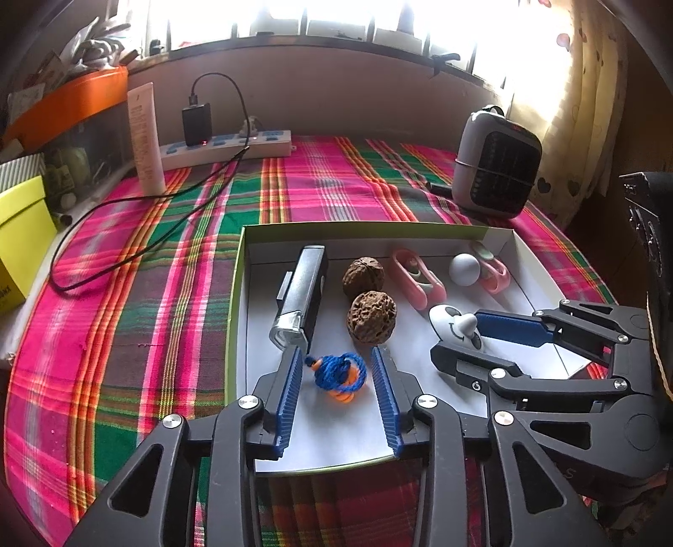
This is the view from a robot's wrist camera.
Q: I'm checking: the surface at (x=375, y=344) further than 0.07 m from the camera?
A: yes
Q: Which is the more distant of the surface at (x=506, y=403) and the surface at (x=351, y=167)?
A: the surface at (x=351, y=167)
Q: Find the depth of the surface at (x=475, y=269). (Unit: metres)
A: about 0.183 m
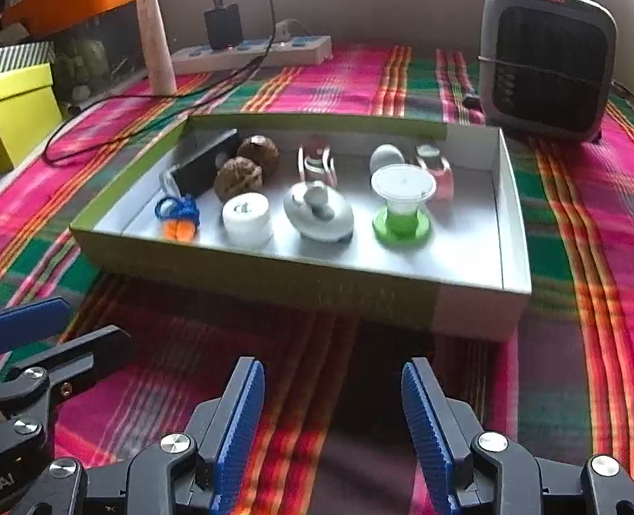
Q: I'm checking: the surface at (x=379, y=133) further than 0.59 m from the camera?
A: no
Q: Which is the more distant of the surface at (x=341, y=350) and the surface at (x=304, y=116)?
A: the surface at (x=304, y=116)
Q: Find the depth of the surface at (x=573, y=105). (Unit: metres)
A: about 0.258 m
